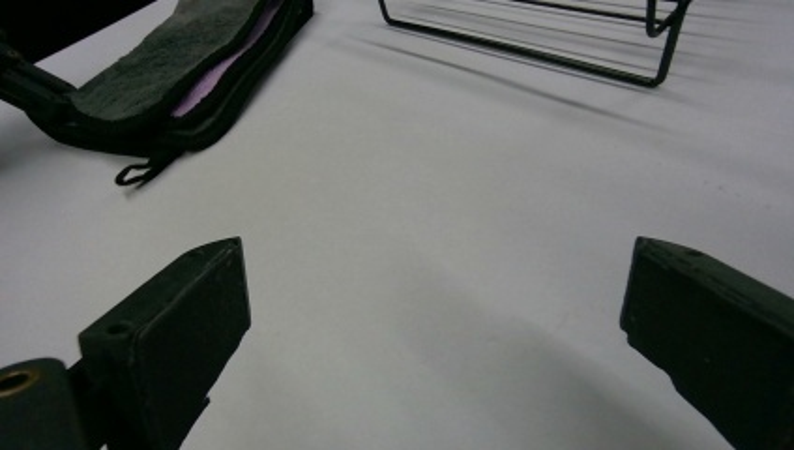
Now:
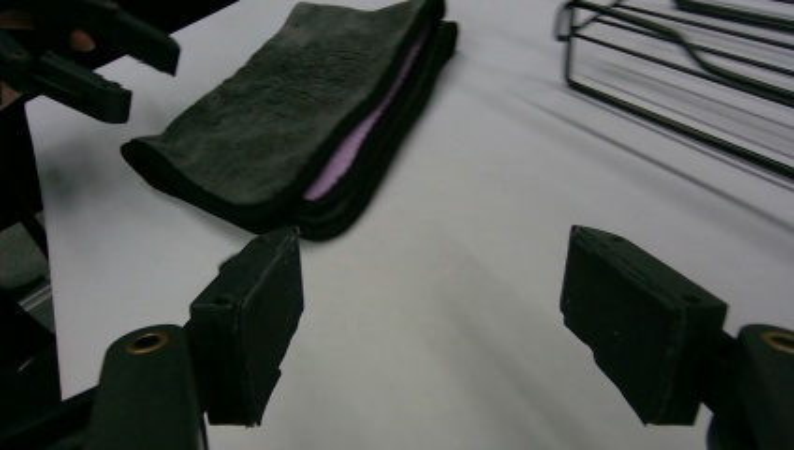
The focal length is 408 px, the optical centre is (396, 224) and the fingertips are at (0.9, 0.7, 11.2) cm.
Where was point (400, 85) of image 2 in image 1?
[260, 35]
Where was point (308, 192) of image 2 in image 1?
[176, 110]
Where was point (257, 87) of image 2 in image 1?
[148, 58]
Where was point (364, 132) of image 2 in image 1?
[226, 66]
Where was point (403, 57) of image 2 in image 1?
[261, 14]
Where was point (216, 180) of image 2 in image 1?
[98, 107]
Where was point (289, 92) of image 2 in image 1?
[173, 57]
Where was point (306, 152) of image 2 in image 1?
[173, 80]
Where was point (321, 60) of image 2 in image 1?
[200, 30]
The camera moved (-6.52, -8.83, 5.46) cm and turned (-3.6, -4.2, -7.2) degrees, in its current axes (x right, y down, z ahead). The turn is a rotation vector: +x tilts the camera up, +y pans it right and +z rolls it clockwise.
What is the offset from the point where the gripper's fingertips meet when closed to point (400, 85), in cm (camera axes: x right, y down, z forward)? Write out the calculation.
Same point in image 1: (260, 35)
Lens distortion: small
Corrected for the turn = (260, 35) rotated by (3.6, 4.2, 7.2) degrees = (315, -7)
Parallax in y = -7 - 85 = -92 px
Pixels from centre = -7 - 224 = -231 px
Depth = (focal length × move down - pixels from centre × move ahead) / parallax = (408 × (-8.83) - (-231) × 5.46) / (-92) = (-3602.64 - (-1261.26)) / (-92) = -2341.38 / (-92) = 25.4 cm
Right of the camera = (x - centre x) × depth / focal length = (400 - 396) × 25.4 / 408 = 0.2 cm
Down from the camera = (y - centre y) × depth / focal length = (85 - 224) × 25.4 / 408 = -8.7 cm
From the fingertips = (right, down, depth) - fingertips = (0.2, -8.7, 25.4) - (0.9, 0.7, 11.2) = (-0.7, -9.4, 14.2) cm
Between the fingers? no
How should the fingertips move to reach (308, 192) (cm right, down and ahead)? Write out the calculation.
Same point in image 1: (176, 110)
Lens distortion: small
Corrected for the turn = (176, 110) rotated by (3.6, 4.2, 7.2) degrees = (226, 62)
Parallax in y = 62 - 192 = -130 px
Pixels from centre = 62 - 224 = -162 px
Depth = (focal length × move down - pixels from centre × move ahead) / parallax = (408 × (-8.83) - (-162) × 5.46) / (-130) = (-3602.64 - (-884.52)) / (-130) = -2718.12 / (-130) = 20.9 cm
Right of the camera = (x - centre x) × depth / focal length = (308 - 396) × 20.9 / 408 = -4.5 cm
Down from the camera = (y - centre y) × depth / focal length = (192 - 224) × 20.9 / 408 = -1.6 cm
From the fingertips = (right, down, depth) - fingertips = (-4.5, -1.6, 20.9) - (0.9, 0.7, 11.2) = (-5.4, -2.3, 9.7) cm
Between the fingers? no
